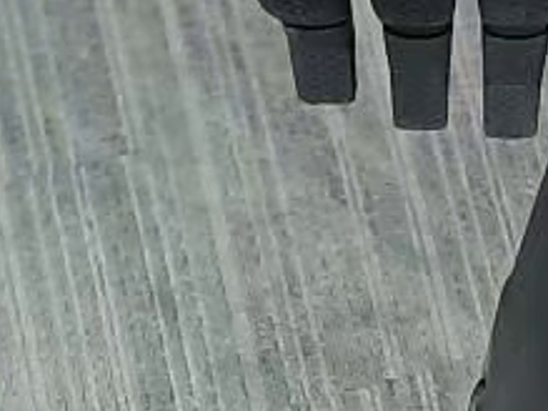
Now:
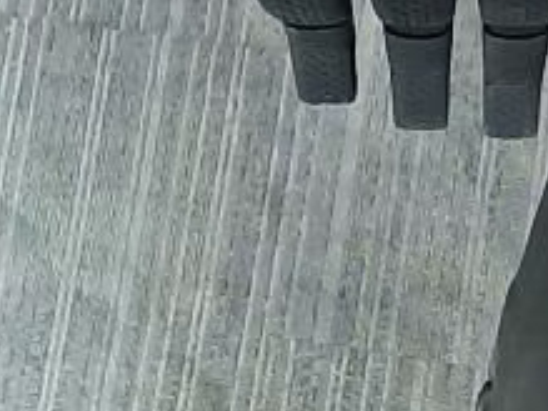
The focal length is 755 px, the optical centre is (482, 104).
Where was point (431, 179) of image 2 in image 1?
[305, 217]
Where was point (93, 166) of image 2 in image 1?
out of view
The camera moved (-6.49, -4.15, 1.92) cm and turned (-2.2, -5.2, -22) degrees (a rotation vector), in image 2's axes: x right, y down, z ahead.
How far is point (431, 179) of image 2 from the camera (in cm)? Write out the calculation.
Same point in image 1: (305, 217)
Lens distortion: small
Corrected for the turn = (305, 217) rotated by (2.2, 5.2, 22) degrees = (352, 126)
Parallax in x = 352 - 431 = -79 px
Pixels from centre = 352 - 482 = -130 px
Depth = (focal length · move right - pixels from centre · move ahead) / parallax = (755 · (-6.49) - (-130) · 1.92) / (-79) = (-4899.95 - (-249.6)) / (-79) = -4650.35 / (-79) = 58.9 cm
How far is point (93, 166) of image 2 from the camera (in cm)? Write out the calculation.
Same point in image 1: out of view, so can't triangulate
Depth ≈ 61.4 cm
